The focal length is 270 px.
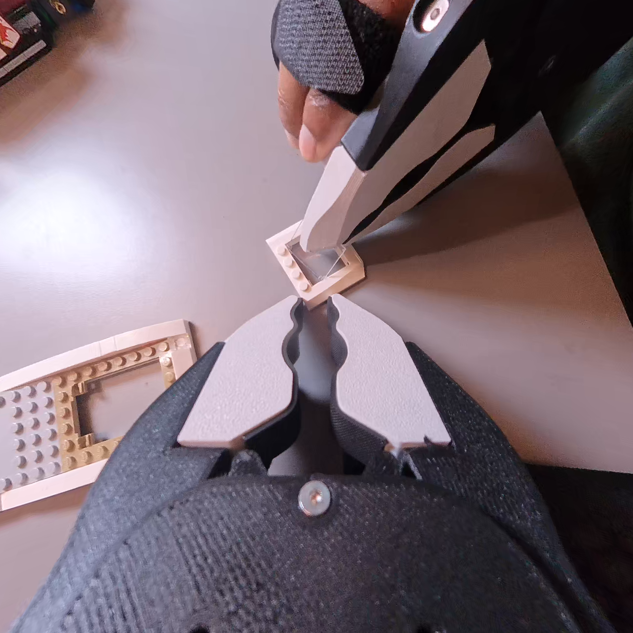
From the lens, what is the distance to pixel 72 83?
18.2cm

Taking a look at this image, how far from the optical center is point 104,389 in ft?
0.469

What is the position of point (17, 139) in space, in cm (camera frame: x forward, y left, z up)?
(17.5, 19.7, 11.6)

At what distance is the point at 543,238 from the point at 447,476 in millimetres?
156

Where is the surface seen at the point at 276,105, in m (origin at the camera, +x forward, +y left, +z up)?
(0.173, 0.026, 0.138)

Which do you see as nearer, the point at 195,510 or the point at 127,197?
the point at 195,510

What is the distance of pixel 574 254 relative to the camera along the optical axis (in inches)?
5.78

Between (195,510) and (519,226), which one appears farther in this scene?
(519,226)

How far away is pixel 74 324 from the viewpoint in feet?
0.492

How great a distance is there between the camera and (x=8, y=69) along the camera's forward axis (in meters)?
0.180

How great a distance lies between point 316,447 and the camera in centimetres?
13.3

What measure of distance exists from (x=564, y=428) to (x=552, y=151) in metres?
0.157

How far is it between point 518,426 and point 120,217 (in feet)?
0.818

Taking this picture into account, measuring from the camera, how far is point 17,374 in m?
0.138

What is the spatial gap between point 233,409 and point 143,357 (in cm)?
9.7

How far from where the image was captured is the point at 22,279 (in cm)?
15.6

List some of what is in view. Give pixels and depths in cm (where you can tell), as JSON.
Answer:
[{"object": "small white window-frame brick", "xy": [337, 286]}, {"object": "thin clear pane", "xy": [318, 265]}, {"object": "grey table", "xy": [137, 171], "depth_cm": 16.8}]

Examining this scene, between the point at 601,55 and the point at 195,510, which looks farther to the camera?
the point at 601,55
